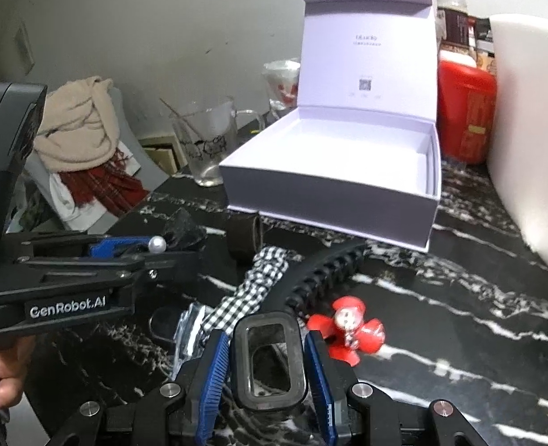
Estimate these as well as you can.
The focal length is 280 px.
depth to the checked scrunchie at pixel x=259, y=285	185 mm
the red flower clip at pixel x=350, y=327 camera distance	156 mm
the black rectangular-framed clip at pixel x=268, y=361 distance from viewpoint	171 mm
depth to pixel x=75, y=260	103 mm
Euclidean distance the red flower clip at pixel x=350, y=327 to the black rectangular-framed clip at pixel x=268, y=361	62 mm
